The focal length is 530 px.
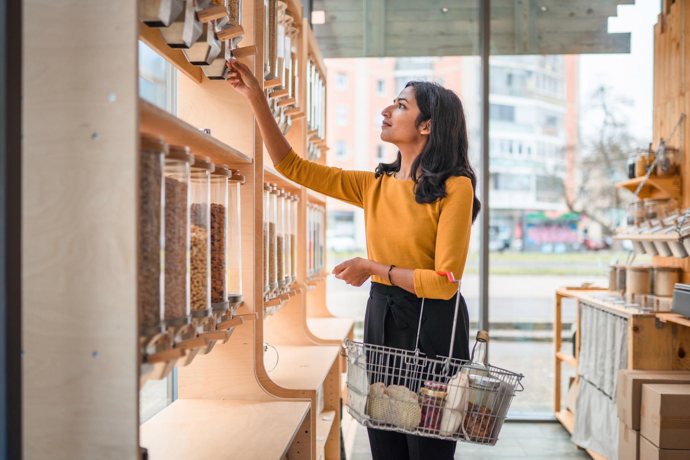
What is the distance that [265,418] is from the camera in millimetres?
1394

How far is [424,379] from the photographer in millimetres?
1485

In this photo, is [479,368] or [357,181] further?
[357,181]

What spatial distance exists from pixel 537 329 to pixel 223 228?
124 inches

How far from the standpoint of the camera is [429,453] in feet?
5.05

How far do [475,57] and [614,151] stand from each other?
118cm

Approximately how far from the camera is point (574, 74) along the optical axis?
376 centimetres

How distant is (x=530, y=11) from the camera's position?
12.2 feet

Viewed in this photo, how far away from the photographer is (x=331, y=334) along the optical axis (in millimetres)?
2807

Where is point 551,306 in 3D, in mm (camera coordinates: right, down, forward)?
(1481, 547, 3820)

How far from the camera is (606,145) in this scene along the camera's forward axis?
149 inches

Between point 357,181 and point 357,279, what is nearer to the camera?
point 357,279

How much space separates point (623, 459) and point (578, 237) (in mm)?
1593

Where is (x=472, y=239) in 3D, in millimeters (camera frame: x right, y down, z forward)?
(906, 68, 3797)

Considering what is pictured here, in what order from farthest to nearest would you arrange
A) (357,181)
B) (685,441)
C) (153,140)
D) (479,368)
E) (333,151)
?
(333,151) > (685,441) > (357,181) > (479,368) > (153,140)

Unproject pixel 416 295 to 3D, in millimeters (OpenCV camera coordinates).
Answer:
(200, 183, 1484)

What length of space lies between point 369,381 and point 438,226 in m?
0.50

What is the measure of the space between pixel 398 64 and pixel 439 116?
232 cm

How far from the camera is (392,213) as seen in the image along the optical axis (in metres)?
1.61

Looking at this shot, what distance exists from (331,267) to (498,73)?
1.81 meters

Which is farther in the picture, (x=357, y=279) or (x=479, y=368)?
(x=357, y=279)

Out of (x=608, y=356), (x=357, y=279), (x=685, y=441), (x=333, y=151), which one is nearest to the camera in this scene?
(x=357, y=279)

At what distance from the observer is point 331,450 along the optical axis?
2402 mm
